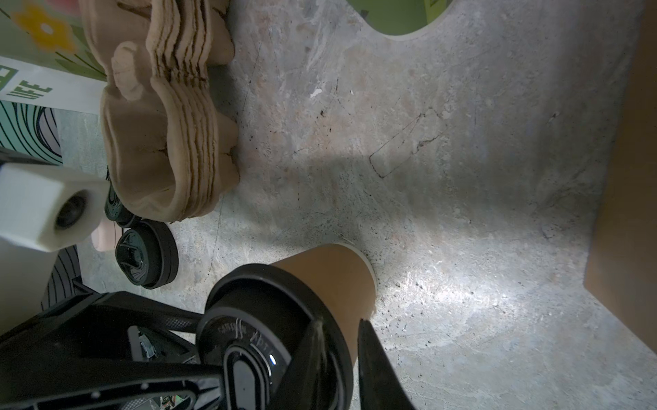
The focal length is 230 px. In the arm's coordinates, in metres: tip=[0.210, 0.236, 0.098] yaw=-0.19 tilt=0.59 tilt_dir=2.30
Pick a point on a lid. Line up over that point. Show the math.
Lid: pixel (263, 319)
Spot straight below the gripper: (392, 257)
Error right in the image: about -0.027 m
Error up in the image: about 0.004 m
Image right, in the arm's axes = (cos(yaw), sin(yaw)) = (cos(-0.19), sin(-0.19)) = (0.982, -0.189)
Image up, in the arm's axes = (-sin(yaw), cos(yaw)) = (0.189, 0.982)
Move = error right * image right + error up * image up = -0.027 * (0.982, -0.189) + 0.004 * (0.189, 0.982) = (-0.026, 0.009) m
Target = tip + move = (0.210, 0.236) + (-0.026, 0.009) = (0.184, 0.245) m
Distance to move = sqrt((-0.026)^2 + 0.009^2) = 0.028 m
Lined up to begin with (within 0.02 m)? 0.028 >= 0.02, so no
